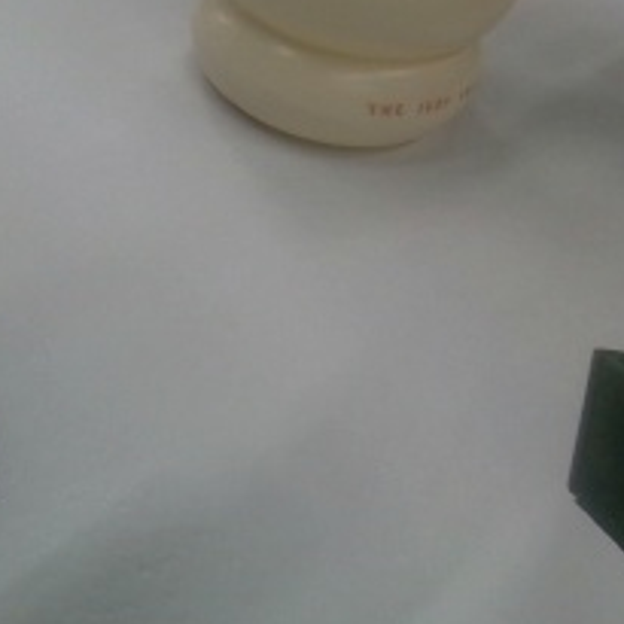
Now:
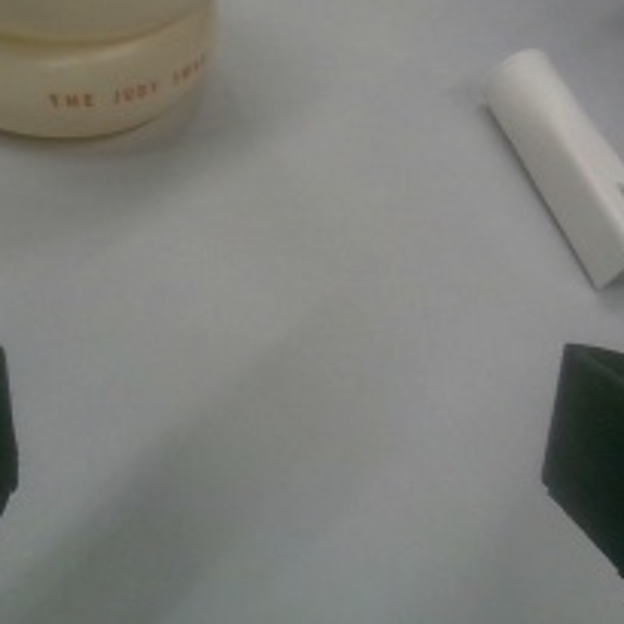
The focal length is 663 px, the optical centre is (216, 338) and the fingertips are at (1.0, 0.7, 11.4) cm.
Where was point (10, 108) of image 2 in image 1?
[298, 110]
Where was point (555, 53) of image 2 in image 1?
out of view
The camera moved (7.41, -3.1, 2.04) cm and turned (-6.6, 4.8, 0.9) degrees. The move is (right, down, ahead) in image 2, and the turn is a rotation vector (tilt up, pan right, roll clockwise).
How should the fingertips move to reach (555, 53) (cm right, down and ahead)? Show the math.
Match in image 1: out of view, so can't triangulate
Depth by eye ≈ 28.0 cm
Right of the camera ≈ 14.5 cm
Down from the camera ≈ -12.2 cm
From the fingertips = (right, down, depth) − fingertips = (14.5, -12.2, 28.0) − (1.0, 0.7, 11.4) = (13.5, -12.9, 16.6) cm
Is that point where the fingertips would close? no
